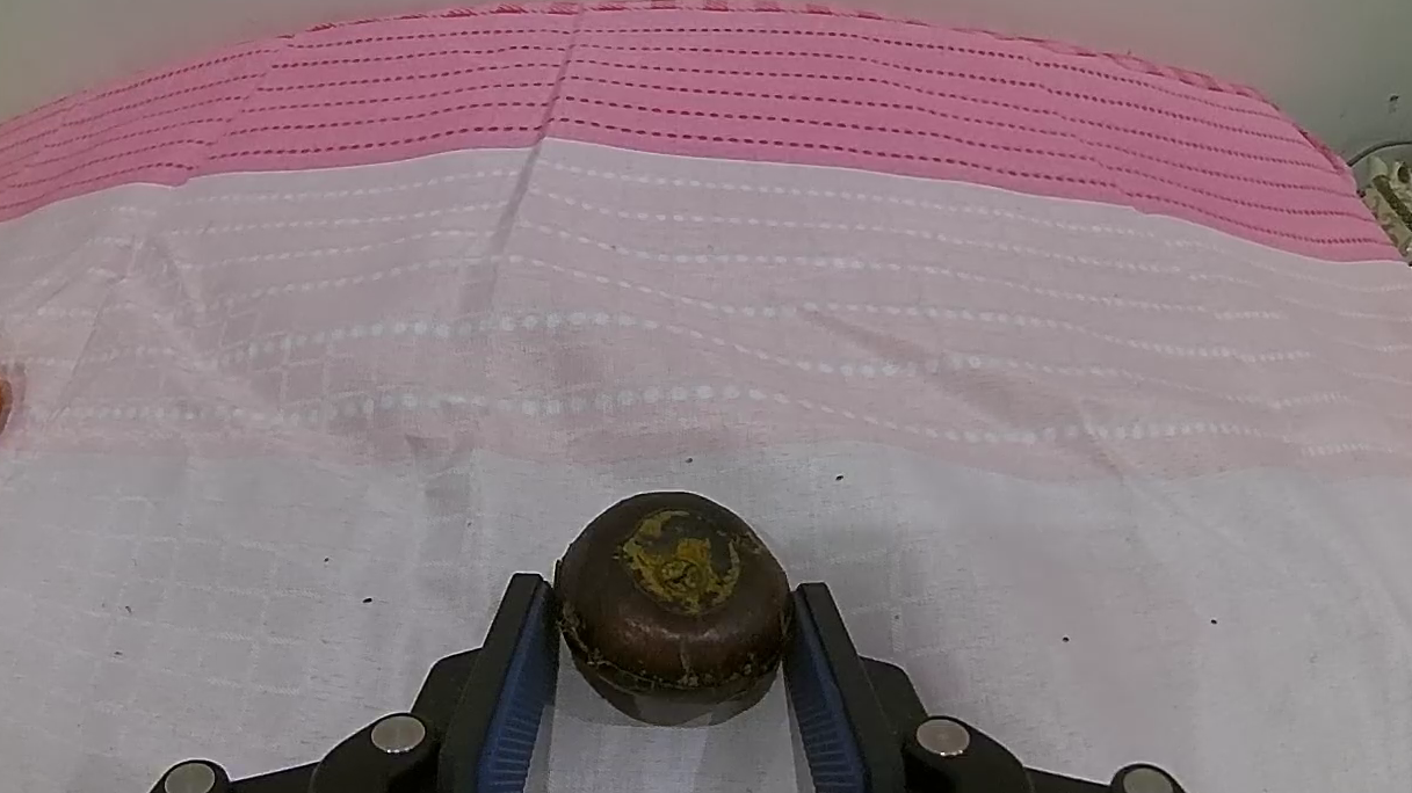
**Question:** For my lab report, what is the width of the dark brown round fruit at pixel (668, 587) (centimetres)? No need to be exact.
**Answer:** The width across the dark brown round fruit at pixel (668, 587) works out to 4cm.

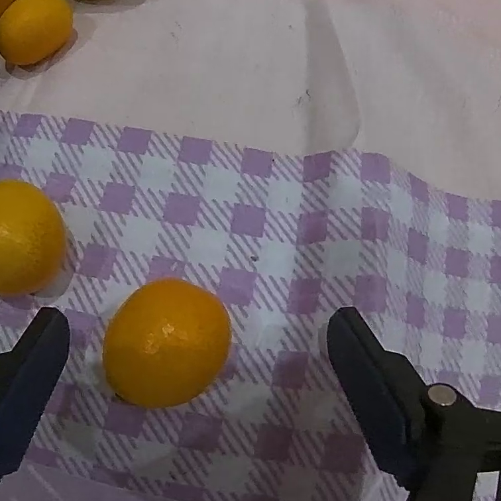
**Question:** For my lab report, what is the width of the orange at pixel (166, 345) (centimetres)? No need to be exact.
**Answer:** The width across the orange at pixel (166, 345) works out to 3cm.

